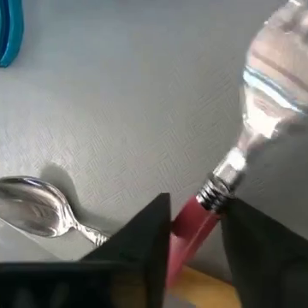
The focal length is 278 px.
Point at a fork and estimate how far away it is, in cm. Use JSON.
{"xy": [233, 172], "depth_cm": 8.8}
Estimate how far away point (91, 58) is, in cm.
13.9
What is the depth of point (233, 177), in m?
0.088
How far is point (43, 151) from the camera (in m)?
0.174
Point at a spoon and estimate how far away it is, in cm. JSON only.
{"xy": [24, 206], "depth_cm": 17.1}
